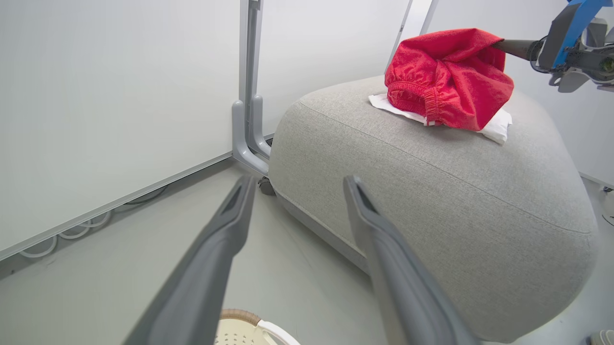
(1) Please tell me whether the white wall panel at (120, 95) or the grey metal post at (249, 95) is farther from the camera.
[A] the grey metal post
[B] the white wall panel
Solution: [A]
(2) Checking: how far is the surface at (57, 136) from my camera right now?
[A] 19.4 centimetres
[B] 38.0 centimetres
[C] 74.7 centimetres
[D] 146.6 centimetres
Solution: [B]
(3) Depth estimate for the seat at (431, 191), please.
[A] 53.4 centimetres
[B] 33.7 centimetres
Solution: [B]
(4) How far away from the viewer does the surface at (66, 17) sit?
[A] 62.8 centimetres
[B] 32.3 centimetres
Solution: [B]
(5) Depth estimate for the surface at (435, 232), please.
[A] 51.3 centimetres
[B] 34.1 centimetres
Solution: [B]
